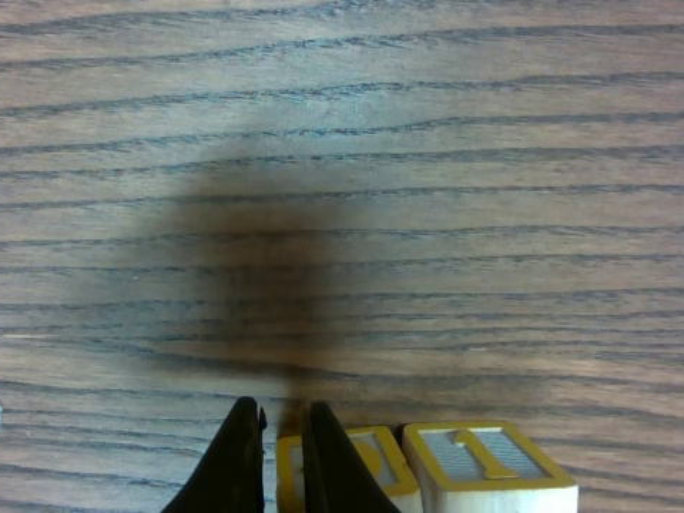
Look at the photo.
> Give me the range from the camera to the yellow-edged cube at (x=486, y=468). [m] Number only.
0.104
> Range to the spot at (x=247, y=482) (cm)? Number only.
6.8
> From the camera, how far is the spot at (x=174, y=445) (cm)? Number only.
11.6
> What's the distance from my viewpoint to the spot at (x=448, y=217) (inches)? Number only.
4.8
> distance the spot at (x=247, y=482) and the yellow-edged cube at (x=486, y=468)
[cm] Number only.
5.9
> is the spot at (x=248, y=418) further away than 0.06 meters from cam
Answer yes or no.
yes
